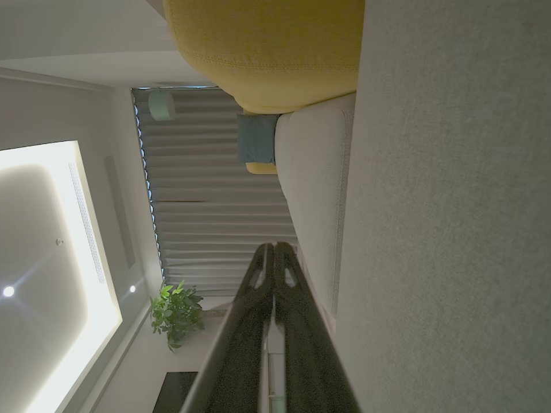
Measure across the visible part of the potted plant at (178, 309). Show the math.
True span ≈ 70.1 cm
Endpoints: (153, 330), (197, 295)
Apparent span = √((197 − 153)² + (330 − 295)²) = 56 px
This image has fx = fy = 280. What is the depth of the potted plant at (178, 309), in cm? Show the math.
Distance from the camera = focal length × true span / apparent span = 280 × 70.1 / 56 = 350.5 cm
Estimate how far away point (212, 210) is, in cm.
400.4
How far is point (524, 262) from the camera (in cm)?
12.8
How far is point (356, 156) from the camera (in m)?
0.36
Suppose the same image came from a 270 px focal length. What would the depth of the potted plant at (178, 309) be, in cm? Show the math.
Distance from the camera = focal length × true span / apparent span = 270 × 70.1 / 56 = 338.0 cm
